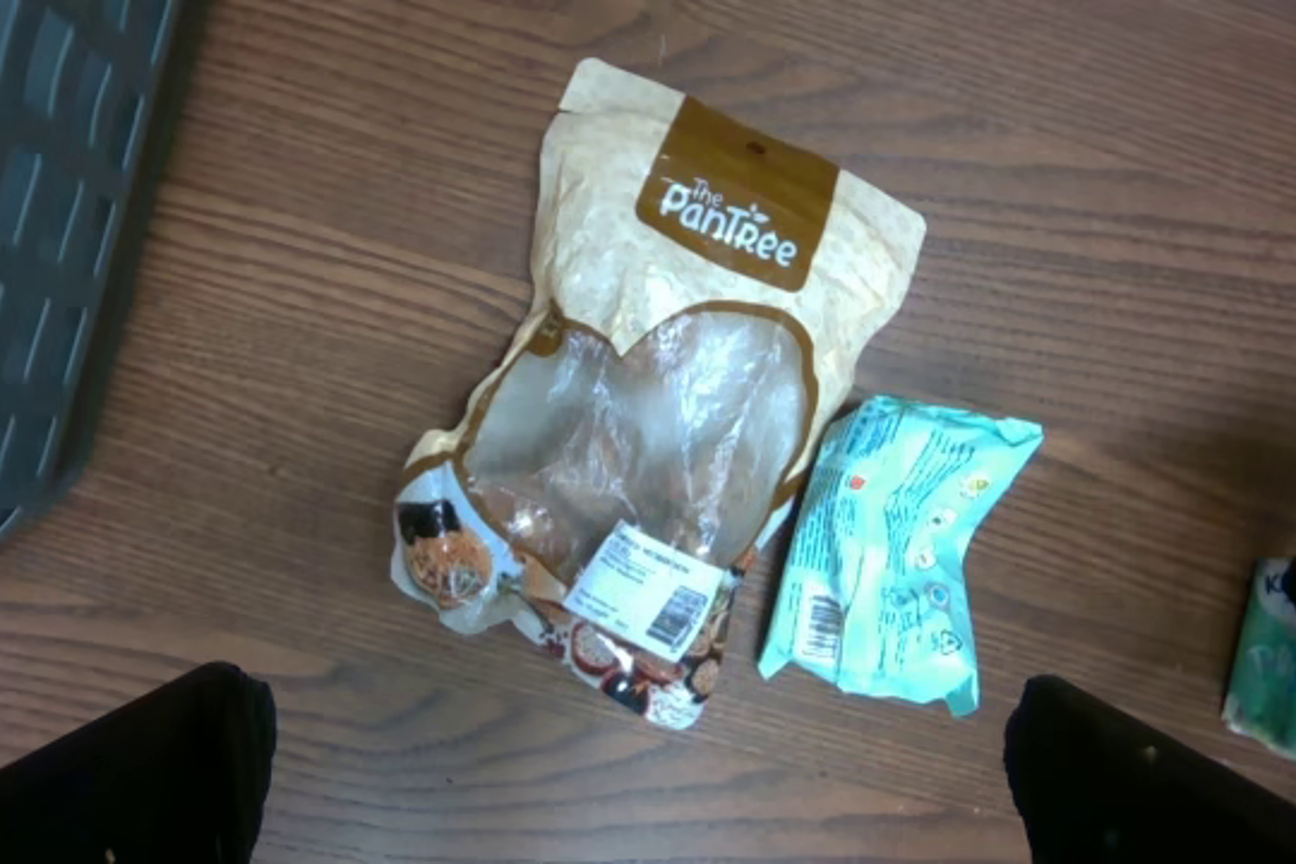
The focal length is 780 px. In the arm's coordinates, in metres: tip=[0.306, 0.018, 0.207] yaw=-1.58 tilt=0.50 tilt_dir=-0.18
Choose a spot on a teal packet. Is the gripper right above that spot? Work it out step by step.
Teal packet: at (922, 464)
Where the gripper would land: (581, 548)
Error right in the image ≈ 0.124 m
Error up in the image ≈ 0.032 m
Image right, in the arm's axes = (cos(yaw), sin(yaw)) = (cos(-1.58), sin(-1.58)) = (-0.009, -1.000)
Image up, in the arm's axes = (-sin(yaw), cos(yaw)) = (1.000, -0.009)
Move = error right · image right + error up · image up = 0.124 · (-0.009, -1.000) + 0.032 · (1.000, -0.009) = (0.031, -0.124) m
Target = tip + move = (0.306, 0.018) + (0.031, -0.124) = (0.337, -0.106) m
Distance to move = √(0.031² + (-0.124)²) = 0.128 m
Lined up (within 0.02 m)? 0.128 ≥ 0.02, so no
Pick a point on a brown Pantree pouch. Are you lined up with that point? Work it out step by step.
Brown Pantree pouch: at (591, 505)
Where the gripper would land: (581, 548)
Error right in the image ≈ 0.003 m
Error up in the image ≈ 0.016 m
Image right, in the arm's axes = (cos(yaw), sin(yaw)) = (cos(-1.58), sin(-1.58)) = (-0.009, -1.000)
Image up, in the arm's axes = (-sin(yaw), cos(yaw)) = (1.000, -0.009)
Move = error right · image right + error up · image up = 0.003 · (-0.009, -1.000) + 0.016 · (1.000, -0.009) = (0.016, -0.003) m
Target = tip + move = (0.306, 0.018) + (0.016, -0.003) = (0.322, 0.015) m
Distance to move = √(0.016² + (-0.003)²) = 0.016 m
Lined up (within 0.02 m)? 0.016 < 0.02, so yes
